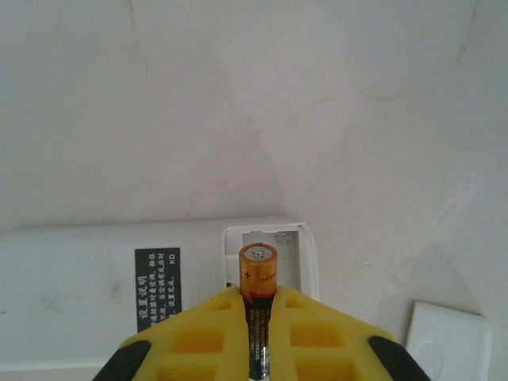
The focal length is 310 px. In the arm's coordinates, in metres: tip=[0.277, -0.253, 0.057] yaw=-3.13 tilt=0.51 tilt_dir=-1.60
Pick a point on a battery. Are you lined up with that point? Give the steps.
Battery: at (258, 271)
Where the gripper would land: (259, 306)
Gap right in the picture ~ 0.000 m
Gap up in the picture ~ 0.013 m
Picture right, in the arm's axes = (cos(yaw), sin(yaw)) = (cos(-3.13), sin(-3.13)) = (-1.000, -0.012)
Picture up, in the arm's axes = (-sin(yaw), cos(yaw)) = (0.012, -1.000)
Move = gap right * picture right + gap up * picture up = 0.000 * (-1.000, -0.012) + 0.013 * (0.012, -1.000) = (0.000, -0.013) m
Target = tip + move = (0.277, -0.253) + (0.000, -0.013) = (0.277, -0.266) m
Length of the move = sqrt(0.000**2 + (-0.013)**2) = 0.013 m
Lined up (within 0.02 m)? 0.013 < 0.02, so yes
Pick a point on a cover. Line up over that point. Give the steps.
Cover: at (448, 346)
Where the gripper would land: (259, 306)
Gap right in the picture ~ 0.081 m
Gap up in the picture ~ -0.030 m
Picture right, in the arm's axes = (cos(yaw), sin(yaw)) = (cos(-3.13), sin(-3.13)) = (-1.000, -0.012)
Picture up, in the arm's axes = (-sin(yaw), cos(yaw)) = (0.012, -1.000)
Move = gap right * picture right + gap up * picture up = 0.081 * (-1.000, -0.012) + (-0.030) * (0.012, -1.000) = (-0.081, 0.029) m
Target = tip + move = (0.277, -0.253) + (-0.081, 0.029) = (0.196, -0.224) m
Length of the move = sqrt((-0.081)**2 + 0.029**2) = 0.086 m
Lined up before the move (within 0.02 m)? 0.086 >= 0.02, so no
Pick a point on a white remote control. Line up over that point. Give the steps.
White remote control: at (71, 293)
Where the gripper would land: (259, 306)
Gap right in the picture ~ -0.071 m
Gap up in the picture ~ -0.001 m
Picture right, in the arm's axes = (cos(yaw), sin(yaw)) = (cos(-3.13), sin(-3.13)) = (-1.000, -0.012)
Picture up, in the arm's axes = (-sin(yaw), cos(yaw)) = (0.012, -1.000)
Move = gap right * picture right + gap up * picture up = -0.071 * (-1.000, -0.012) + (-0.001) * (0.012, -1.000) = (0.071, 0.002) m
Target = tip + move = (0.277, -0.253) + (0.071, 0.002) = (0.348, -0.251) m
Length of the move = sqrt(0.071**2 + 0.002**2) = 0.071 m
Lined up before the move (within 0.02 m)? 0.071 >= 0.02, so no
